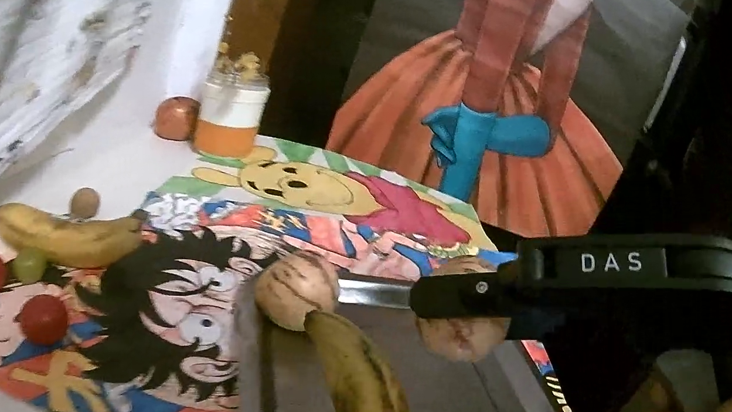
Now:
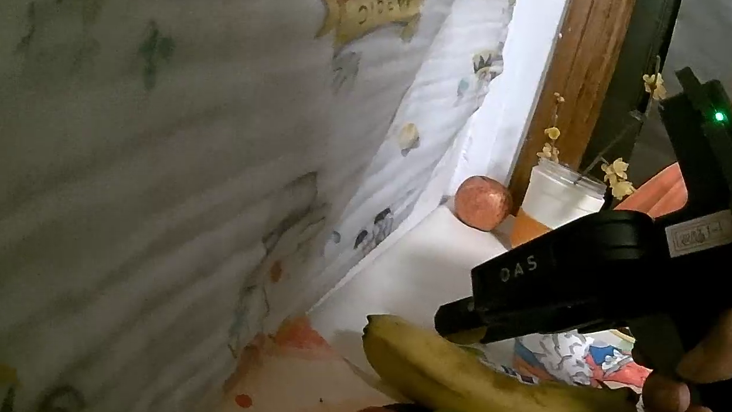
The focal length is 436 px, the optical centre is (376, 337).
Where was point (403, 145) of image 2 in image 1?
[23, 98]
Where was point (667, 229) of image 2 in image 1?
moved
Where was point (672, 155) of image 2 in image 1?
[398, 48]
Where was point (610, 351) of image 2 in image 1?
[224, 204]
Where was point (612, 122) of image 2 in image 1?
[334, 29]
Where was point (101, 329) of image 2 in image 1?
out of view
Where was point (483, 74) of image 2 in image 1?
[94, 29]
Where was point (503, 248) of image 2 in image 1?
[188, 151]
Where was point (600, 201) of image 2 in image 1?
[258, 94]
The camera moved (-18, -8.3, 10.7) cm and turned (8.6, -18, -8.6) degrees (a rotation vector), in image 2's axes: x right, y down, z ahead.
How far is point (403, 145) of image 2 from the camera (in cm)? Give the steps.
Match in image 1: (23, 98)
Lens distortion: too large to triangulate
Depth ≈ 20.7 cm
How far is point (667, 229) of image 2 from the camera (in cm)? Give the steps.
Match in image 1: it moved, so can't triangulate
Depth ≈ 12.7 cm
